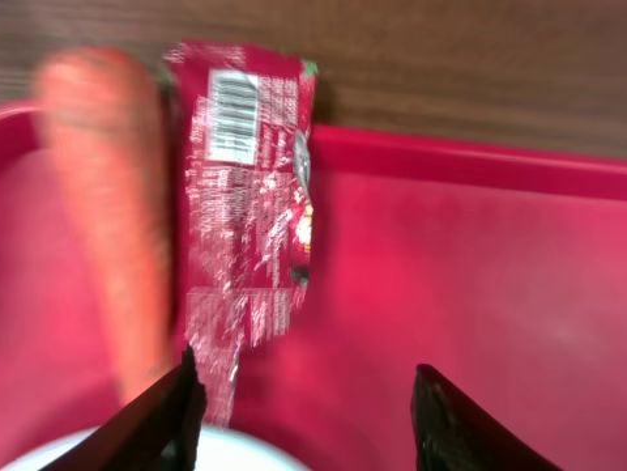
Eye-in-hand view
Please report the distance between the lens and pixel (x=268, y=170). (in cm) Leave out the unit.
15.8
Please identify which of pixel (x=8, y=77) and pixel (x=622, y=128) is nearest the camera.
pixel (x=8, y=77)
Quick one: depth of pixel (x=568, y=453)? (in cm) Leave out the unit.
20.2
What is the depth value of pixel (x=264, y=348)? (in cm) Leave out the unit.
18.2
